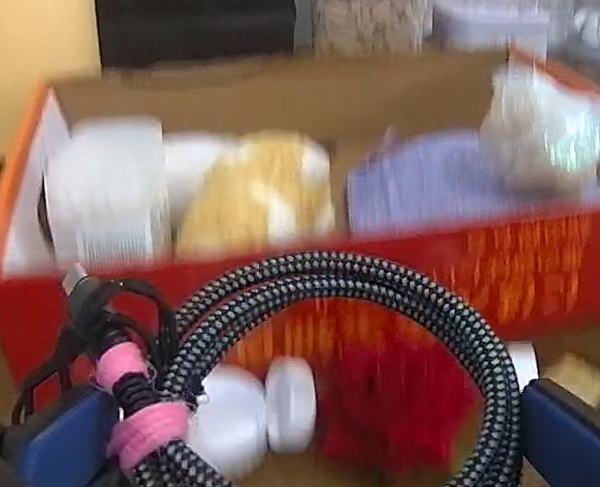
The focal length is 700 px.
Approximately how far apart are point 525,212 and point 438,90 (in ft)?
0.770

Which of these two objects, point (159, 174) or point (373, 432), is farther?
point (159, 174)

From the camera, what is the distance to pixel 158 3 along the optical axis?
0.573 m

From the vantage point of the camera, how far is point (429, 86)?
471 millimetres

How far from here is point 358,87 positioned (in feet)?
1.509

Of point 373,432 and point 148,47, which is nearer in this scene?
point 373,432

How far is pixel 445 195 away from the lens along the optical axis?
36.0 centimetres

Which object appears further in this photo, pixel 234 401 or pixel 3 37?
pixel 3 37

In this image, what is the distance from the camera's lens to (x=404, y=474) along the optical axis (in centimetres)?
23.5

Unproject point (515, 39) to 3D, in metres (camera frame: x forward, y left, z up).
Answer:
(0.608, -0.201, 0.189)

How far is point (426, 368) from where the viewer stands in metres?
0.245

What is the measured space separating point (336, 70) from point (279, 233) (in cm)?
19.1

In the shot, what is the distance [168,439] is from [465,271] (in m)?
0.167

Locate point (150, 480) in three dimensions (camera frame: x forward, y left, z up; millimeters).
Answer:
(127, 29, -46)

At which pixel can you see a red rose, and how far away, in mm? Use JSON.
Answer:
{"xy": [390, 415], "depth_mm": 230}

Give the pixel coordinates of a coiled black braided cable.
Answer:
(326, 274)

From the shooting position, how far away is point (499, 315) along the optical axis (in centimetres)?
28.6

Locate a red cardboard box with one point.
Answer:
[419, 264]

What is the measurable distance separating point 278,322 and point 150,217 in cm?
6.8

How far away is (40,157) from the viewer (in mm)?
343
